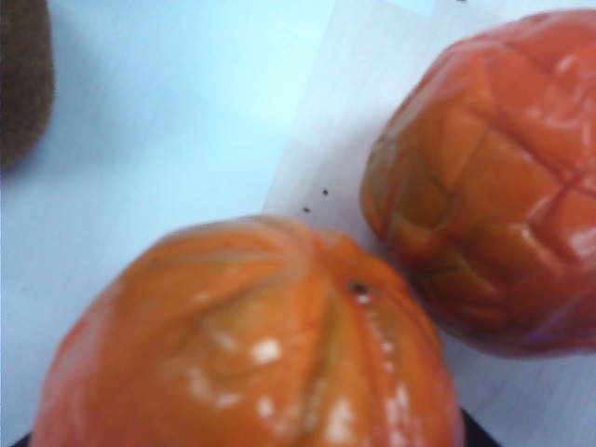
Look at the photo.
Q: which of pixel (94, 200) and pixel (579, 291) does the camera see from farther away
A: Farther: pixel (94, 200)
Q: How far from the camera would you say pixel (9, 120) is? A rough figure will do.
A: I'd estimate 87 mm.
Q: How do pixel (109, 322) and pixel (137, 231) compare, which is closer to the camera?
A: Pixel (109, 322) is nearer the lens.
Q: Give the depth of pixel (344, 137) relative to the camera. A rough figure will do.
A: Approximately 133 mm.
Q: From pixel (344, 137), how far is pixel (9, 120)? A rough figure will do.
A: Around 86 mm, point to point.
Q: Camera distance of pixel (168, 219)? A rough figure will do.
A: It's roughly 120 mm from the lens.
